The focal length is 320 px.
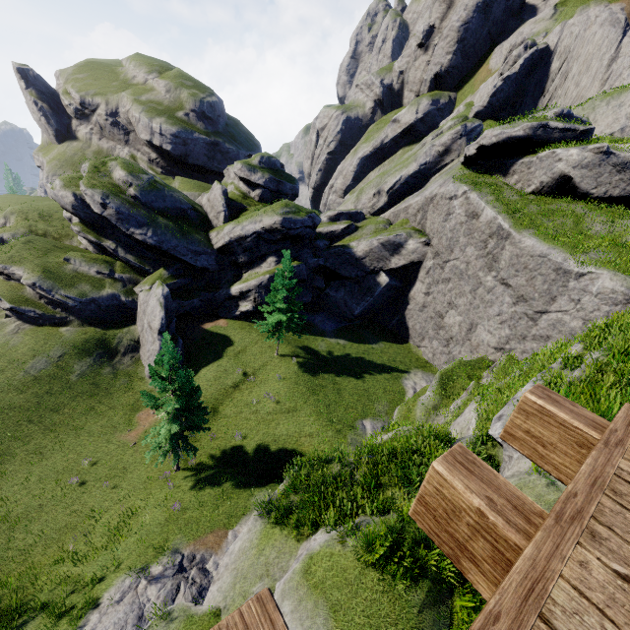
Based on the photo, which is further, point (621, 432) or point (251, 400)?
point (251, 400)

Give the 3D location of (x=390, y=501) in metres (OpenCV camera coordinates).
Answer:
(2.38, 5.90, 9.97)

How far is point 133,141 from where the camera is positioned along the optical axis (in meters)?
53.9

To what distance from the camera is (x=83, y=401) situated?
27.8m

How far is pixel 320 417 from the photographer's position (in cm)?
2503

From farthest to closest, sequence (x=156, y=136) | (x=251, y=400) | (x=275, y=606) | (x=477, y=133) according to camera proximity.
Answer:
(x=156, y=136)
(x=477, y=133)
(x=251, y=400)
(x=275, y=606)

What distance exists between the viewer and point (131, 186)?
3303 cm

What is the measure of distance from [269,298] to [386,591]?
23.0m

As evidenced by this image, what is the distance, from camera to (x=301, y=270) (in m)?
33.4

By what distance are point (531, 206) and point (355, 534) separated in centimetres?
2917

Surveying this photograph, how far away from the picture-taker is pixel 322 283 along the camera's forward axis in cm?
3847

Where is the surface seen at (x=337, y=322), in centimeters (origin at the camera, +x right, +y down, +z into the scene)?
(283, 94, 4019)

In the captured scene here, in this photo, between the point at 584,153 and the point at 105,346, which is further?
the point at 105,346

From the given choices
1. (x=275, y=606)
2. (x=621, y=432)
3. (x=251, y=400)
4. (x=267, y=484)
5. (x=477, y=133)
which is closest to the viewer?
(x=275, y=606)

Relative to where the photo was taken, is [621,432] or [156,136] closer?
[621,432]

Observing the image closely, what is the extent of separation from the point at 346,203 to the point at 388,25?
6214cm

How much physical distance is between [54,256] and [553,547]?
146 feet

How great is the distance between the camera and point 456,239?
99.1 ft

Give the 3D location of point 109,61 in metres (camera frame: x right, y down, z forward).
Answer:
(-45.04, -55.62, 69.12)

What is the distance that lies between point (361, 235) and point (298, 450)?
84.3ft

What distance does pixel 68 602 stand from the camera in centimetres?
1408

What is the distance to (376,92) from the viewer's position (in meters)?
63.7

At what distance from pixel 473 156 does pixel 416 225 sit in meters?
8.50
